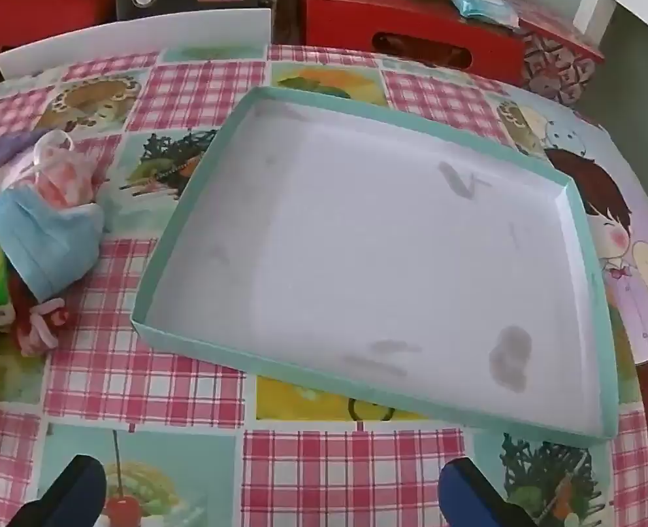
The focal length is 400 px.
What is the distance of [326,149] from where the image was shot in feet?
1.033

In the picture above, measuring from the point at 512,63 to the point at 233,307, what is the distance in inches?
22.44

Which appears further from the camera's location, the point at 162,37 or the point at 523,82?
the point at 523,82

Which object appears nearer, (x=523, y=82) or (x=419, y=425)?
(x=419, y=425)

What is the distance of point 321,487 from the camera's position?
0.580ft

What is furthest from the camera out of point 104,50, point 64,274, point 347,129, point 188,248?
point 104,50

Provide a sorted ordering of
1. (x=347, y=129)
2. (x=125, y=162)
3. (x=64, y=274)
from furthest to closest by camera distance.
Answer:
1. (x=347, y=129)
2. (x=125, y=162)
3. (x=64, y=274)

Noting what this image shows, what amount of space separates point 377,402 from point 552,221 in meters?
0.236

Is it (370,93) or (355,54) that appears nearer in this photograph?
(370,93)

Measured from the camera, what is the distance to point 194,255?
0.243 metres

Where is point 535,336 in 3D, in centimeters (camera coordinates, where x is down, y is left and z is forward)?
(4.2, -14.4, 24.2)

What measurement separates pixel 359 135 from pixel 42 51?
1.509 ft

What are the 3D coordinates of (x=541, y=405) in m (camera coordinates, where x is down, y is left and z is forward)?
(0.081, -0.140, 0.215)

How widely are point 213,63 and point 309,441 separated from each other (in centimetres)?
38.5

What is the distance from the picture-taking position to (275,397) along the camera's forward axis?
0.202 metres

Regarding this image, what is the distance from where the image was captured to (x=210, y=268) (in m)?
0.239

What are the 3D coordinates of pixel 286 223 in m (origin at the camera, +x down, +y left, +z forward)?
(-0.027, 0.024, 0.265)

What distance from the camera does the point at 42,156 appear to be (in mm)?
233

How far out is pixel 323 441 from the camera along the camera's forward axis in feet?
0.627

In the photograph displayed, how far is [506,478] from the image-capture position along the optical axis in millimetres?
189

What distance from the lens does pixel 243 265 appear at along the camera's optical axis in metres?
0.243

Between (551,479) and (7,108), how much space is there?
619 millimetres

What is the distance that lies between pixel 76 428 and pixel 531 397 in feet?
0.891
